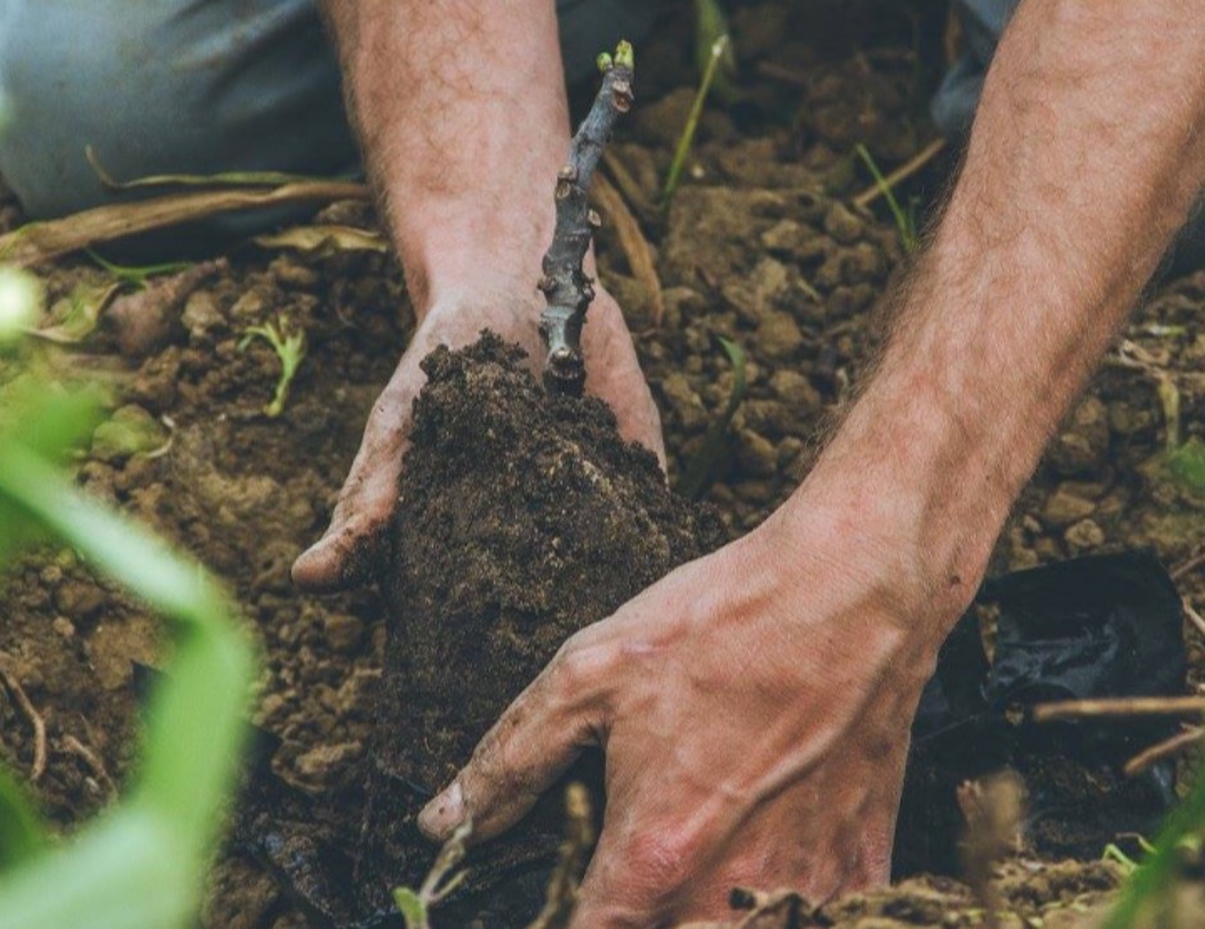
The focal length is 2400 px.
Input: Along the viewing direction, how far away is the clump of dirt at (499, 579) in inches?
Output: 30.1in
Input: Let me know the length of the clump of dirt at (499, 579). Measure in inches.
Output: 6.7in
